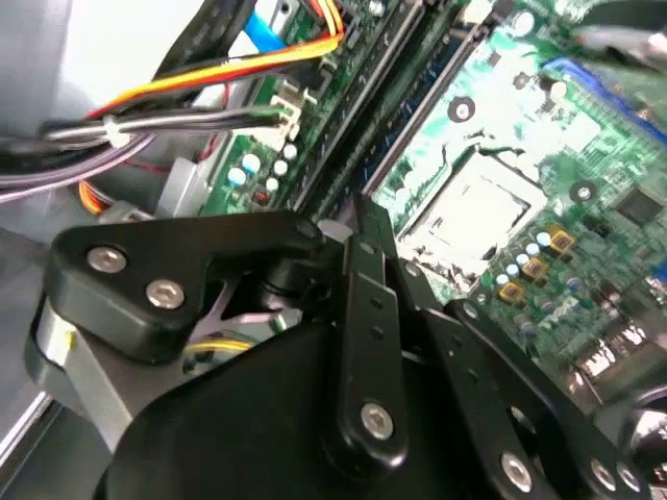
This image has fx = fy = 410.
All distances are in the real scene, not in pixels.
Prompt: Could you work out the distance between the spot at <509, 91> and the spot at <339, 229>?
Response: 10.1 centimetres

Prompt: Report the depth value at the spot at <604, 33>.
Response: 12.5 centimetres

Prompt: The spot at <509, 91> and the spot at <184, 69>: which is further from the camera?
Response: the spot at <509, 91>

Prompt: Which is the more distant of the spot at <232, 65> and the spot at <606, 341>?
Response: the spot at <606, 341>

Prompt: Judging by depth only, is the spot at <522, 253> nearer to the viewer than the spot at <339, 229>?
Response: nope

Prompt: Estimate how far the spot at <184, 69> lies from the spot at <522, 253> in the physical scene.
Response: 17.8 centimetres

